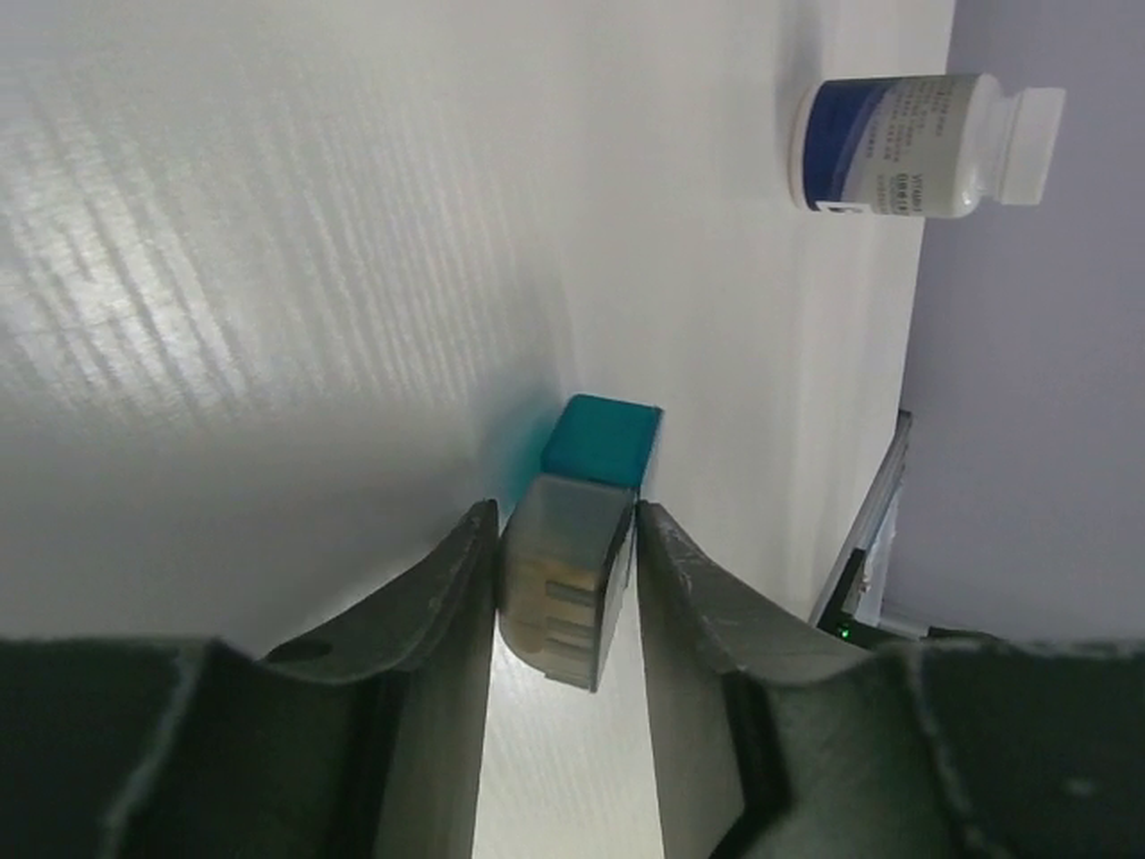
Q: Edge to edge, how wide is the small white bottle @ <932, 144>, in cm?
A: Roughly 4.9 cm
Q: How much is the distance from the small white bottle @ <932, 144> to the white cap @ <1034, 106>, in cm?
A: Roughly 3.3 cm
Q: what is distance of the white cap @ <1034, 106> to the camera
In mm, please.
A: Roughly 239 mm
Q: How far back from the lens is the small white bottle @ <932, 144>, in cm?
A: Roughly 24.8 cm
